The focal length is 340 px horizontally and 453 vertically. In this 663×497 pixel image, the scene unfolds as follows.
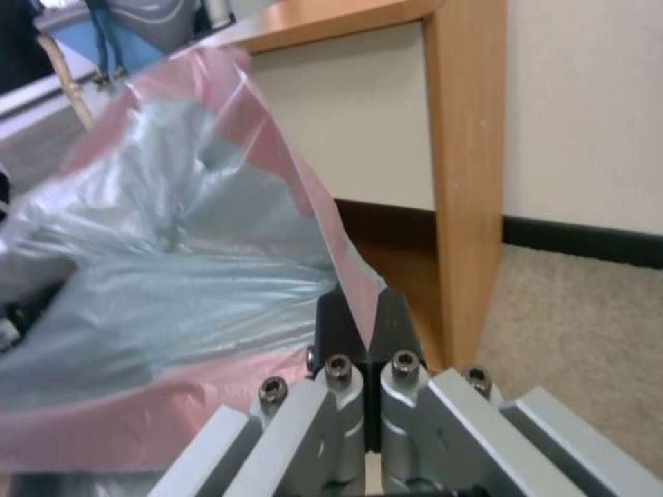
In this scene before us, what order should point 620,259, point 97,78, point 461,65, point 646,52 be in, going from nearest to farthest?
1. point 461,65
2. point 646,52
3. point 620,259
4. point 97,78

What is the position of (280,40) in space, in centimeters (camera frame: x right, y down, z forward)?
(-5.7, -17.9, 37.9)

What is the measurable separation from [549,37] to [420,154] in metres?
0.36

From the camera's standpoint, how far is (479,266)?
1.800ft

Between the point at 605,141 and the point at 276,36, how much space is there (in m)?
0.57

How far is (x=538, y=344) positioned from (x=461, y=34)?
40.8cm

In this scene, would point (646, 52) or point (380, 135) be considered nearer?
point (380, 135)

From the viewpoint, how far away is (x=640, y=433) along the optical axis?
0.44m

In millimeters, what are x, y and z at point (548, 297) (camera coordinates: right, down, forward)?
(396, 64, 607)

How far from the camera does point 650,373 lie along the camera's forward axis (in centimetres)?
48.1

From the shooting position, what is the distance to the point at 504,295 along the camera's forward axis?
0.64 m

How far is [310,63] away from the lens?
1.274 ft

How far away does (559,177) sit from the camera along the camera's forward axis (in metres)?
0.64

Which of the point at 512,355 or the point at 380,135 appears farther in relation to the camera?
the point at 512,355

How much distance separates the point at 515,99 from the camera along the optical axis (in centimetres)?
61.4

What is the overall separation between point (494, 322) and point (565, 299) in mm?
129

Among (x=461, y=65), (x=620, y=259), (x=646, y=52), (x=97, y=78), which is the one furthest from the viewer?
(x=97, y=78)

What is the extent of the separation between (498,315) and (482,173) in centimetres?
22.1

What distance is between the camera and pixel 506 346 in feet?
1.86

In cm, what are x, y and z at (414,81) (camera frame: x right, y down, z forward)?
(8.4, -12.7, 33.5)

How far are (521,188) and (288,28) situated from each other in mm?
551

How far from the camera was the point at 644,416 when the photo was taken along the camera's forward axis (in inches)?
17.71

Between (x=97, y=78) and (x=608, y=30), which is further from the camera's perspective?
(x=97, y=78)
